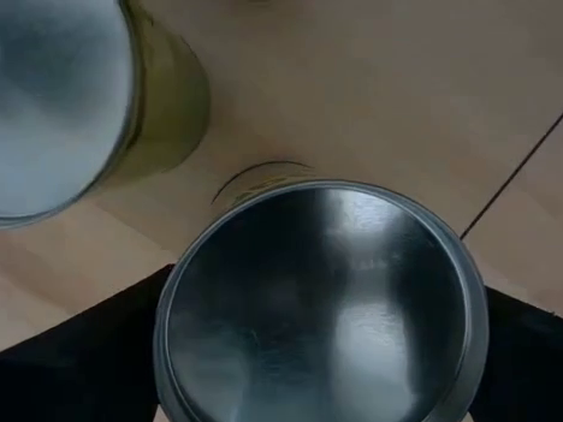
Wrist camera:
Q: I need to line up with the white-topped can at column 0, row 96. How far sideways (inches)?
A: 2.7 inches to the left, roughly.
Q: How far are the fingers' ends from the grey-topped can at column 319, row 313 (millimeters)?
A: About 28 millimeters.
